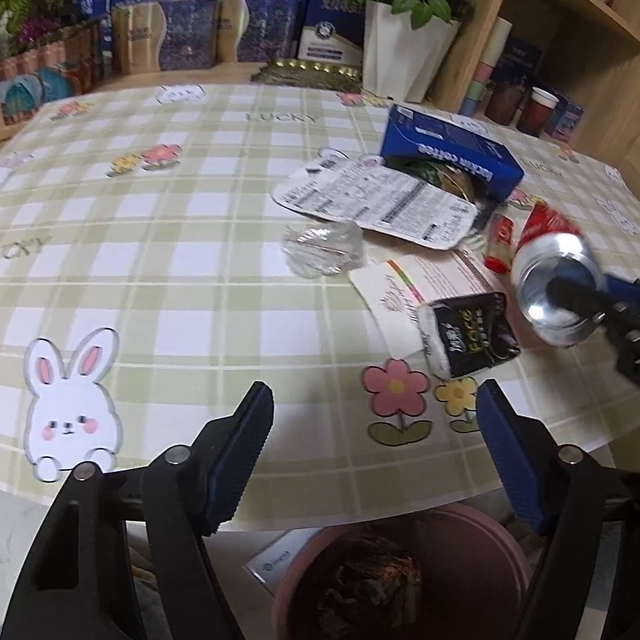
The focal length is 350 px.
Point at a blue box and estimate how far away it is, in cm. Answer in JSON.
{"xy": [414, 136], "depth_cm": 31.0}
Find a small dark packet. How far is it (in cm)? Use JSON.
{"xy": [468, 336], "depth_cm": 21.1}
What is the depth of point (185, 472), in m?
0.065
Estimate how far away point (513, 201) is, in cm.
39.2
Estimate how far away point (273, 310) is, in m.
0.214
